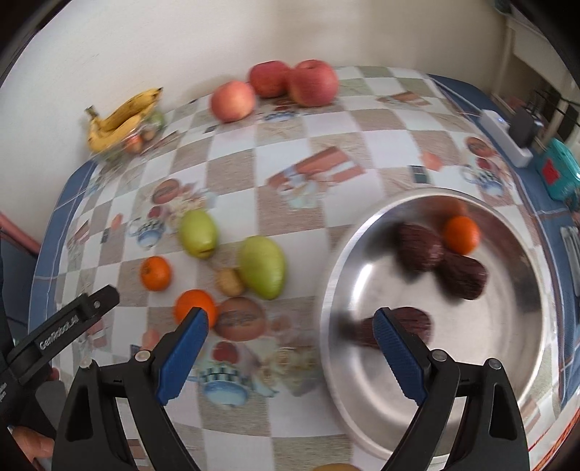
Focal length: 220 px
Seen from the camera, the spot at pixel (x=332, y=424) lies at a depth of 13.6 cm.
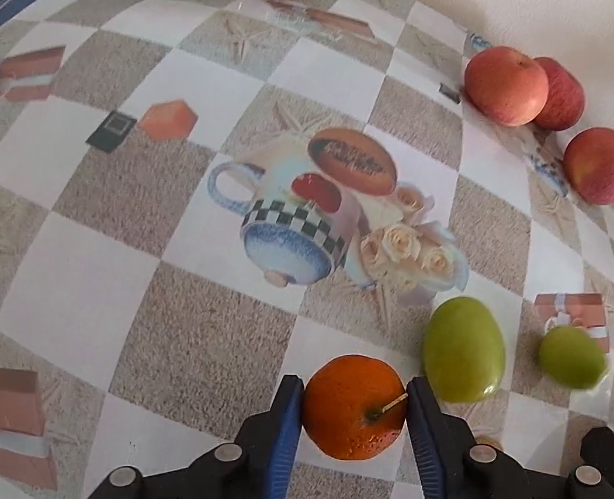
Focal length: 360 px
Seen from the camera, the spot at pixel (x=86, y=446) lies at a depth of 11.0 cm.
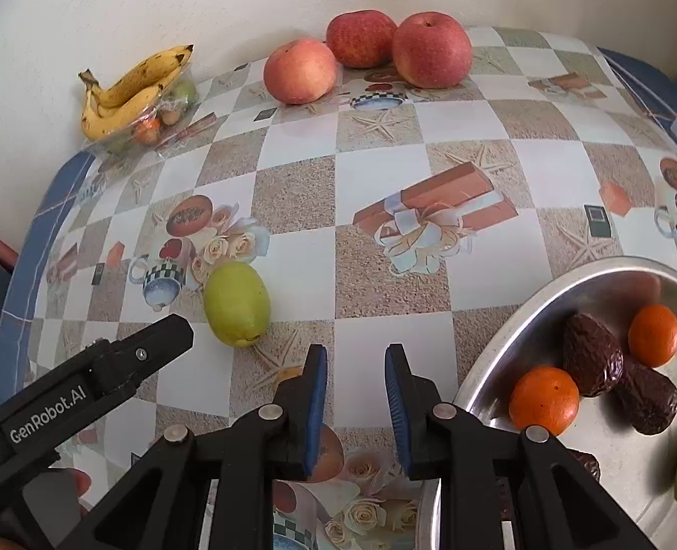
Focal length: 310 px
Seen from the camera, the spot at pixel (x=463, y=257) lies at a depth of 17.2 cm.
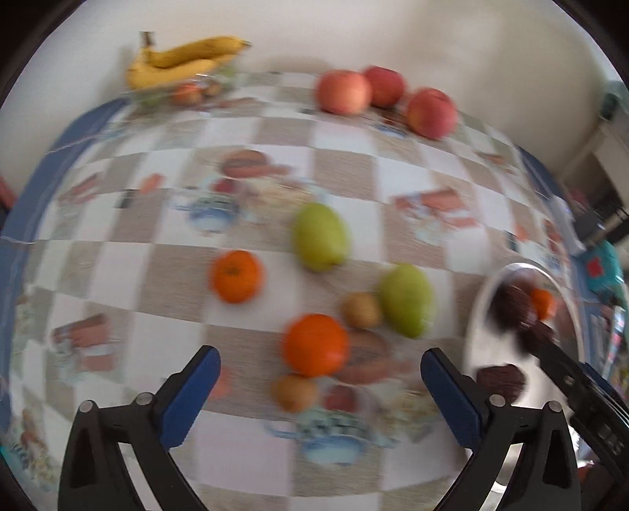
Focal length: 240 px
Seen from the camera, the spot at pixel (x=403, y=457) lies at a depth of 13.5 cm.
